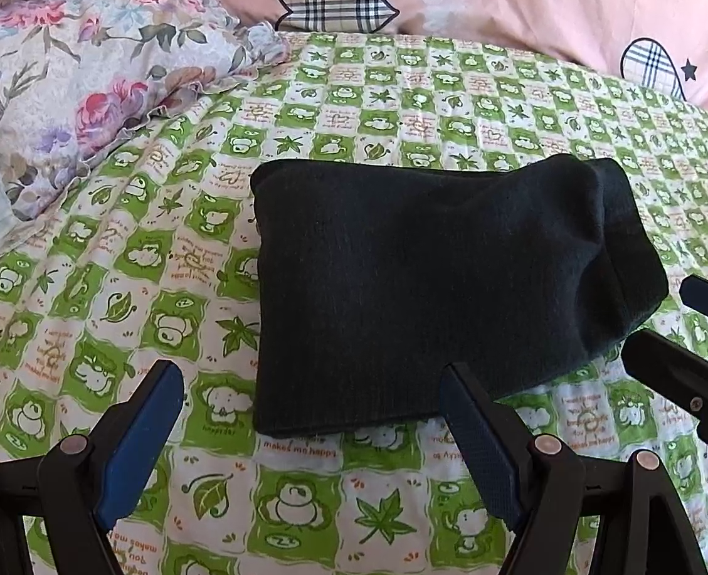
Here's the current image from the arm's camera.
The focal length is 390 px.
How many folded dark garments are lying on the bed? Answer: There is one folded dark garment on the bed.
What depth would a depth sensor at the camera report for the point at column 344, row 86? Answer in a sentence. Answer: Looking through the camera, the point at column 344, row 86 is about 15.3 inches away.
distance from camera to the point at column 234, row 148? Answer in a sentence. Answer: The point at column 234, row 148 has a depth from the camera of 12.6 inches.
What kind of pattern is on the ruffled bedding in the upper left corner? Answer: It has a floral pattern with pink flowers and leaves on a pale background.
does the green checked bedsheet located at column 131, row 279 sit closer to the lens than the black pants located at column 438, row 291 does
Answer yes or no. Answer: No.
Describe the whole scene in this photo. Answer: A folded piece of dark fabric lies on a bed covered with a patterned sheet. Floral bedding is bunched at the upper left, and pink fabric runs along the top. Parts of black grippers with blue pads reach in from the bottom and right edges.
Does the point at column 630, row 255 appear deeper in the image than the point at column 31, row 452? Answer yes or no. Answer: Yes.
